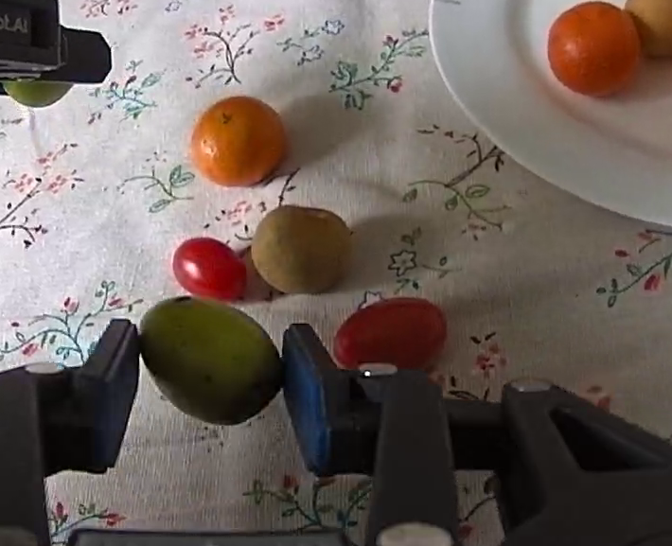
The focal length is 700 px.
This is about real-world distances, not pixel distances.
I'd like to know the distance between the point at <113, 108> and the point at <182, 314>.
approximately 196 mm
distance the brown fruit at <299, 249> and the point at <380, 42>
approximately 118 mm
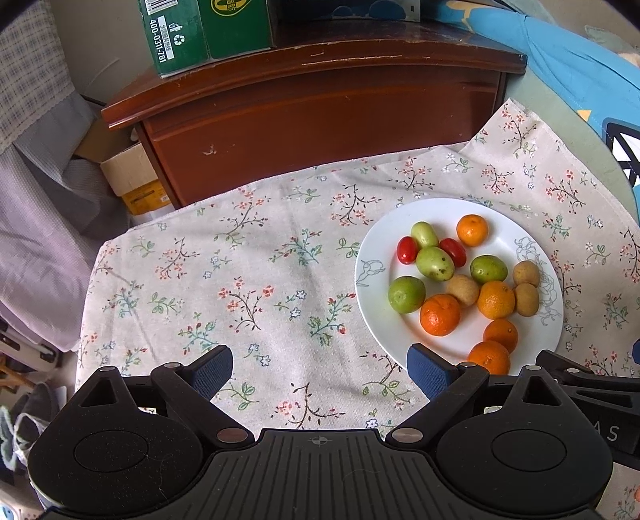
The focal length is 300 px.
I'd like to know the distance between the round white plate at <374, 288> and the point at <411, 290>.
approximately 36 mm
distance the point at <169, 327> and the point at <387, 191>
approximately 266 mm
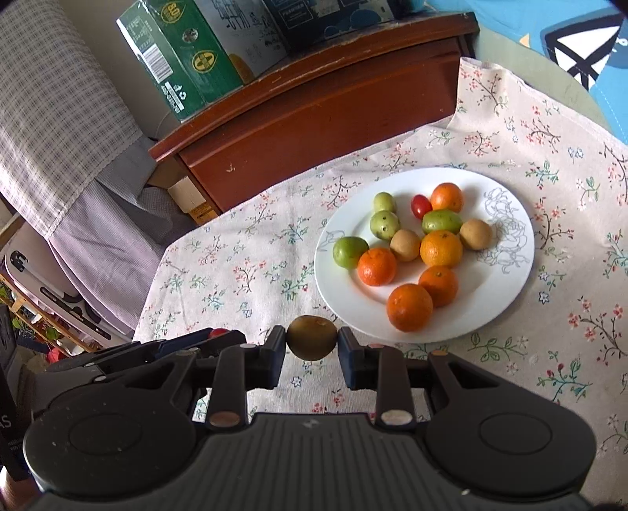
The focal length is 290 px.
I'd like to know the distance between the brown-green kiwi at <311, 343> and the white plate at <506, 251>.
approximately 177 mm
distance the point at <323, 438> and the point at <448, 432>
approximately 26 mm
